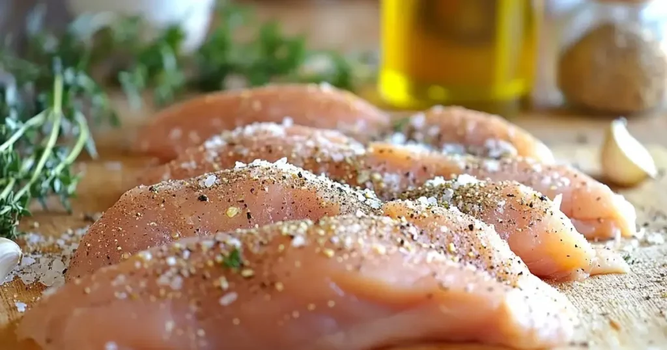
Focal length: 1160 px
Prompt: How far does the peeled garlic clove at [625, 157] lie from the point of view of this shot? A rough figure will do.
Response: 49 centimetres.

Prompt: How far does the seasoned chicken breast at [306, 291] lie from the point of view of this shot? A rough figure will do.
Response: 36 centimetres.

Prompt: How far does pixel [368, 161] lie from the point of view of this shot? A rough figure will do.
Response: 45 centimetres.

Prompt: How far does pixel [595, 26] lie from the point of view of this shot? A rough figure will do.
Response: 57 centimetres.

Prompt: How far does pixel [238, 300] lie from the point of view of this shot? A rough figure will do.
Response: 36 centimetres.

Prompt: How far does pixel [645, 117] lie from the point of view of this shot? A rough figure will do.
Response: 58 centimetres.

